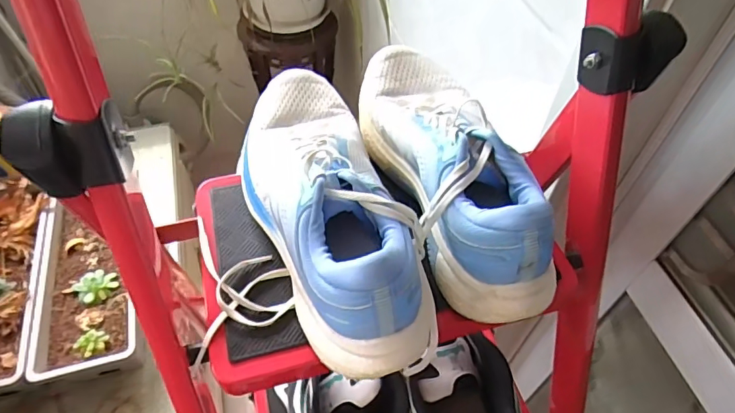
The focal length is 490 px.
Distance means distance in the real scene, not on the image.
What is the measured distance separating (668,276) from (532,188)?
0.320 m

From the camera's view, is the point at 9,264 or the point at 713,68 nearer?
the point at 713,68

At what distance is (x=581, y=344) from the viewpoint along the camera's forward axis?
45.7 cm

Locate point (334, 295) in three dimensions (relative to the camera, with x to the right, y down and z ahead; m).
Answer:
(-0.020, 0.053, 0.291)

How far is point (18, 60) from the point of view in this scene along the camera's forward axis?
1.247 metres

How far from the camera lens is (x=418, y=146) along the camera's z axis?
390mm

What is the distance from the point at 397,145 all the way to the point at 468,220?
0.116 meters

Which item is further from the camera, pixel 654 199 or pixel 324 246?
pixel 654 199

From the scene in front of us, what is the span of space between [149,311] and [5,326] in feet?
2.563

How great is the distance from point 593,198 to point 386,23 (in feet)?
2.552

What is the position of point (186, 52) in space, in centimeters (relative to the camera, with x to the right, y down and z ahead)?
(-47.5, -40.4, 128.0)

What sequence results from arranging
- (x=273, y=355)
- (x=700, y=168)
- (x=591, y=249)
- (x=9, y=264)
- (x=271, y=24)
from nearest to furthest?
(x=273, y=355)
(x=591, y=249)
(x=700, y=168)
(x=9, y=264)
(x=271, y=24)

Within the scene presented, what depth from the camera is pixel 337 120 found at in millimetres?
424

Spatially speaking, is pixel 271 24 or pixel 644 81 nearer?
pixel 644 81

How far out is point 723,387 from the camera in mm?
511

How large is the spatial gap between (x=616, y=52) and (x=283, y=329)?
305 mm

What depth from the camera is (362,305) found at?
0.281 metres

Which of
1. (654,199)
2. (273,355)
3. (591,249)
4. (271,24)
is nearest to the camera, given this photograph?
(273,355)

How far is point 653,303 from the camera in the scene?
23.14 inches

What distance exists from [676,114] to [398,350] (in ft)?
1.284

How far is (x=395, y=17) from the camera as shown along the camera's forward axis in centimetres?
100.2

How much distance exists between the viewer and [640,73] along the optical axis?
1.108 ft

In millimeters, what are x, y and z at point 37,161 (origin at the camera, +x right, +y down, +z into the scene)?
(-175, -24, 258)
